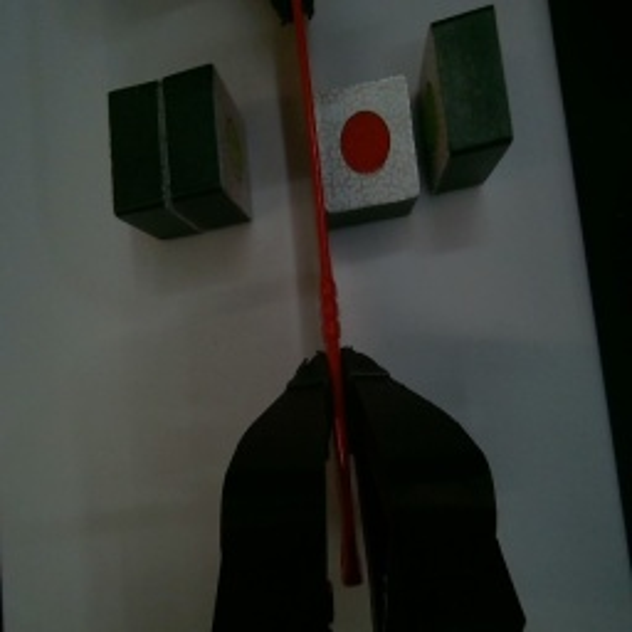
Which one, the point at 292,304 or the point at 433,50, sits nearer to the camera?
the point at 433,50

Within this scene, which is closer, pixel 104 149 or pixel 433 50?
pixel 433 50

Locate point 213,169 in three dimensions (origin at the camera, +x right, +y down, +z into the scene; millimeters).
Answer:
(-35, -37, 130)

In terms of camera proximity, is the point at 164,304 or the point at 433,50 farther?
the point at 164,304

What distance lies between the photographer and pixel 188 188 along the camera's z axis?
0.428 ft

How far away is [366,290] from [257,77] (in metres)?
0.085

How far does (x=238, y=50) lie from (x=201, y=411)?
121mm

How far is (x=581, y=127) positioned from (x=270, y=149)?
0.409ft

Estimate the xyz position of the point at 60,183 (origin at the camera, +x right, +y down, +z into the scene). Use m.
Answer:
(-0.121, -0.047, 0.180)

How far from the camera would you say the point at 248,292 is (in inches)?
6.50

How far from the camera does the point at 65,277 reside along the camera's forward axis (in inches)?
6.98

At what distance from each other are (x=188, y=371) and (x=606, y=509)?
17.1 cm

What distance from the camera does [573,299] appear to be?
0.490ft

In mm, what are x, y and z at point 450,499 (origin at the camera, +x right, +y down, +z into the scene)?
(24, 25, 71)

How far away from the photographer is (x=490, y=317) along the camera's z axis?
0.154 m

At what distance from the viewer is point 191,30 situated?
0.574ft

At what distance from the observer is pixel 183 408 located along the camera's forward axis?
16.7 cm

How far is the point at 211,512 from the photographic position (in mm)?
163

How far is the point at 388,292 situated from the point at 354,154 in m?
0.045

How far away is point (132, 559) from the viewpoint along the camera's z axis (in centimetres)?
16.7

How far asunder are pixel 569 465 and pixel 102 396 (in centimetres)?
19.6
